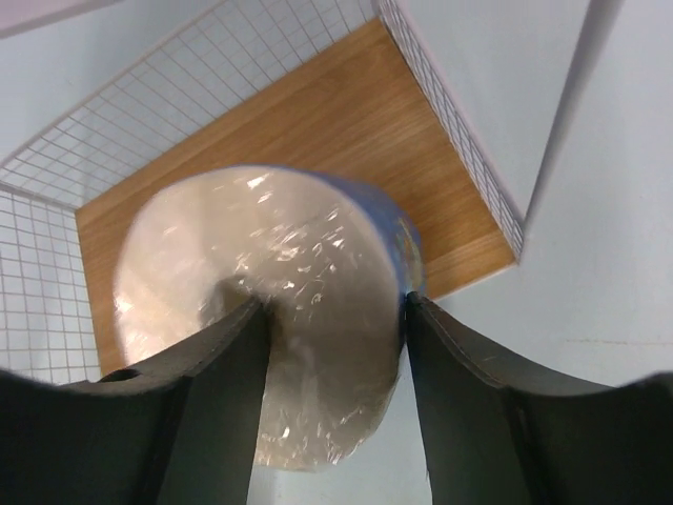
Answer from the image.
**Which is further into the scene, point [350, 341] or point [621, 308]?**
point [621, 308]

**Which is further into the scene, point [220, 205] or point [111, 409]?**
point [220, 205]

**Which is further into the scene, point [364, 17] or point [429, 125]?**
point [364, 17]

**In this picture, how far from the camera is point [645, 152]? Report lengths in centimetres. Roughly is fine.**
22

